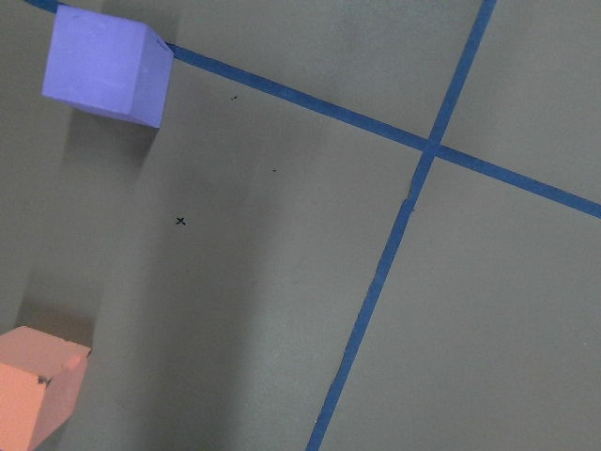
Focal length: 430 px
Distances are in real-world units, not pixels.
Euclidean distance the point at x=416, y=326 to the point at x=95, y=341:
263 mm.
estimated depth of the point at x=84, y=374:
357 mm.
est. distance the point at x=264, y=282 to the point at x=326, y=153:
115 mm.
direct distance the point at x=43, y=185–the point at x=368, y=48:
280 mm.
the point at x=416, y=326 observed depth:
354 mm.
